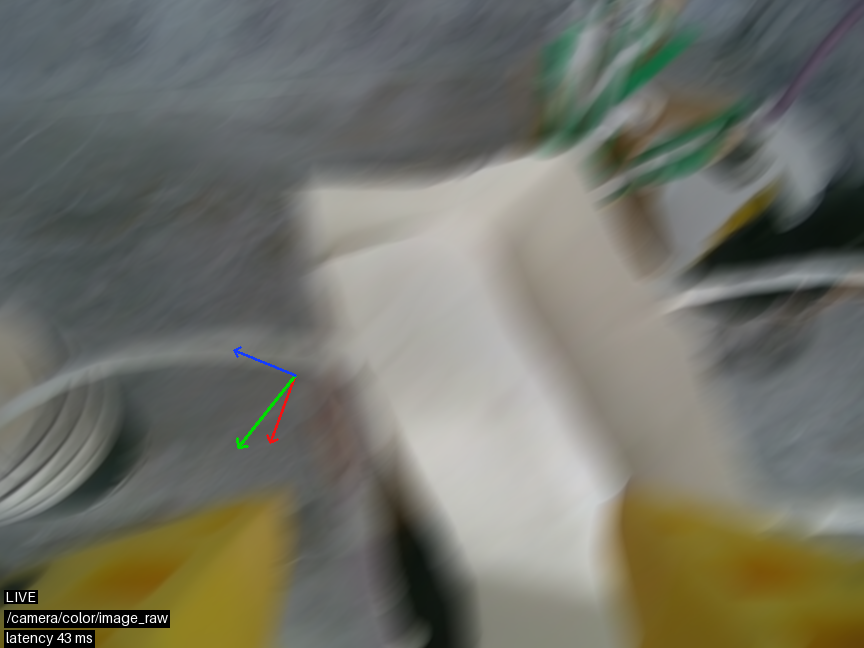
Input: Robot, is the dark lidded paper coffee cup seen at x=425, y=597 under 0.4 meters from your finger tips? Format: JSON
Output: {"estimate": true}
